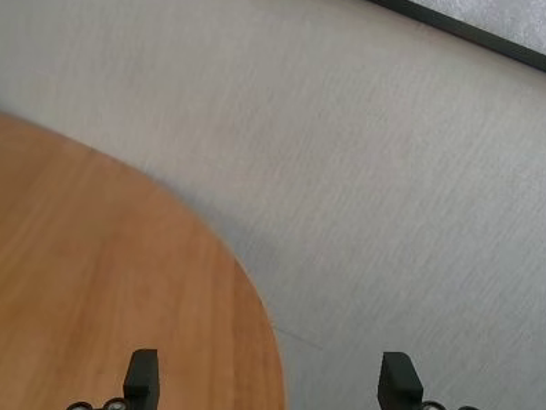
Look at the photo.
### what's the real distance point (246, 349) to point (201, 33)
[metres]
About 0.300 meters.

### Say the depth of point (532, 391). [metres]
About 0.586 meters.

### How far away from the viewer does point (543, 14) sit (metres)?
About 0.440 meters.

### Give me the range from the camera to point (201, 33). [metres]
About 0.518 meters.

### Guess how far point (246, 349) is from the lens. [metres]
About 0.389 meters.

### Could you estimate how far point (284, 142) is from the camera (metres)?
About 0.540 meters.

